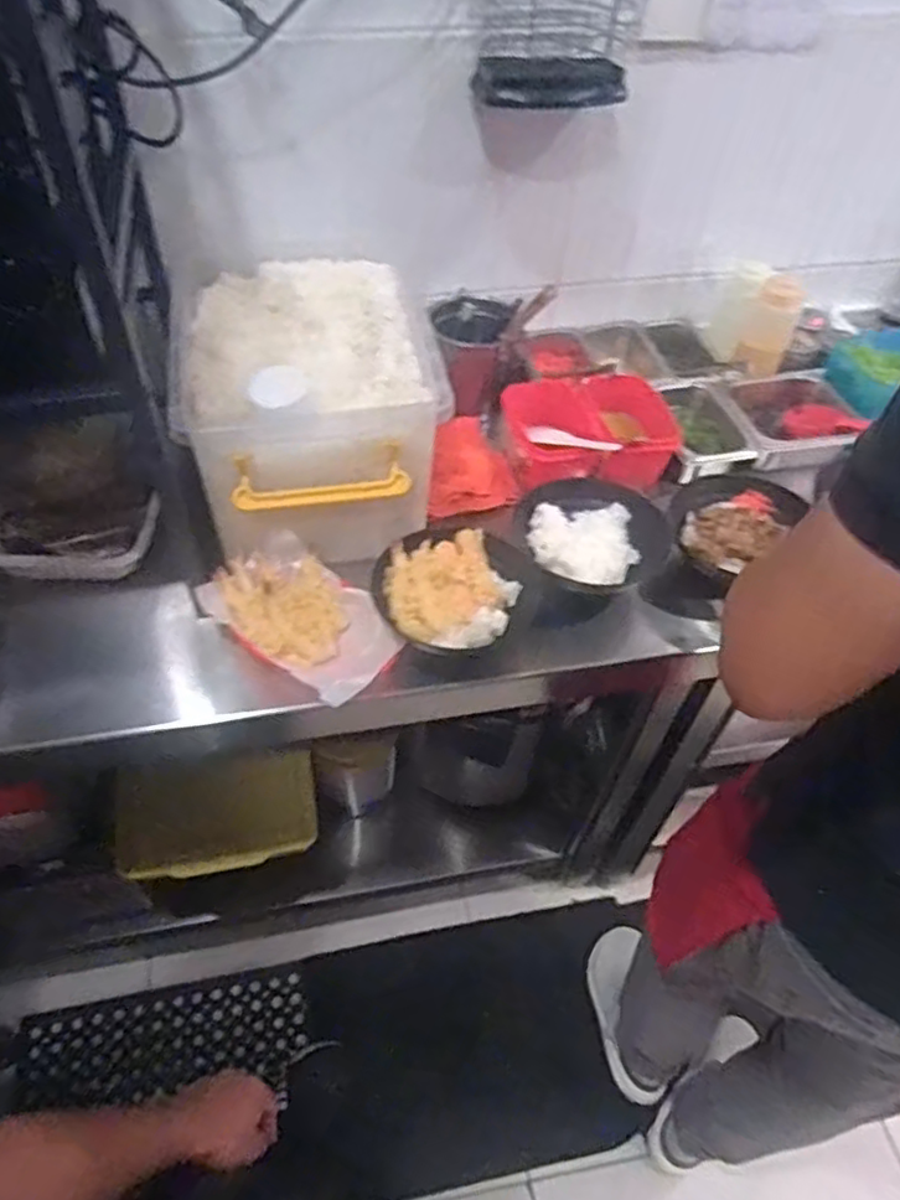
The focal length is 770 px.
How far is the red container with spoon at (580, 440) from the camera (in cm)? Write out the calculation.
Opposite edges: (501, 432), (681, 433)
Physical size across the view ≈ 24.6 cm
Size in the image = √((681 - 501)² + (433 - 432)²) = 180 px
Depth = focal length · physical size / size in the image = 770 · 24.6 / 180 = 105.2 cm
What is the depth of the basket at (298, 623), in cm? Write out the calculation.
Opposite edges: (227, 565), (381, 674)
Physical size across the view ≈ 21.4 cm
Size in the image = √((381 - 227)² + (674 - 565)²) = 189 px
Depth = focal length · physical size / size in the image = 770 · 21.4 / 189 = 87.2 cm
